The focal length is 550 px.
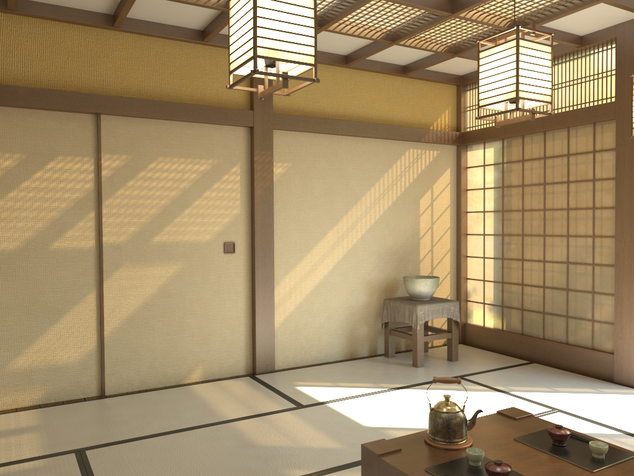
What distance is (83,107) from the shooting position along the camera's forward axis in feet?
13.8

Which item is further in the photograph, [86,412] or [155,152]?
[155,152]

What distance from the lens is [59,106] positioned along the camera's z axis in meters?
4.11

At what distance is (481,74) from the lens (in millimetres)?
2420

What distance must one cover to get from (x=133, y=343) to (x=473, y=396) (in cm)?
275

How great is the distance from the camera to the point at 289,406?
4071 mm

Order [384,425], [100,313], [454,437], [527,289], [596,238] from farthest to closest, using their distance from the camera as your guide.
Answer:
[527,289] → [596,238] → [100,313] → [384,425] → [454,437]

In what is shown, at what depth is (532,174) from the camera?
5418 millimetres

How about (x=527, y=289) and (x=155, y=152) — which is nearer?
(x=155, y=152)

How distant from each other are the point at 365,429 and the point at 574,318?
2.56 metres

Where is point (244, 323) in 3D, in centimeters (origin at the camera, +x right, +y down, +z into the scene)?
(-65, 78, 497)

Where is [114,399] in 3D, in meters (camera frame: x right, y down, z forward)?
(-1.57, 1.25, 4.25)

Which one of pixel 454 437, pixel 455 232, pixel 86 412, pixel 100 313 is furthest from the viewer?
pixel 455 232

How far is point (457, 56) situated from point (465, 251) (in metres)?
2.18

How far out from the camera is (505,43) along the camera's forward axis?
230cm

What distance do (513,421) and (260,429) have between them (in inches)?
64.2

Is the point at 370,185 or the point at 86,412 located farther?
the point at 370,185

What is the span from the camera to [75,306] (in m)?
4.29

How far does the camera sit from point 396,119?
18.9 ft

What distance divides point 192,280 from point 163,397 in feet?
3.25

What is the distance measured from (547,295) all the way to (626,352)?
917mm

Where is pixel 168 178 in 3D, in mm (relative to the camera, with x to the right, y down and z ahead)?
(-1248, -501, 4601)

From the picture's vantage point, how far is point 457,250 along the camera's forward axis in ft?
20.4
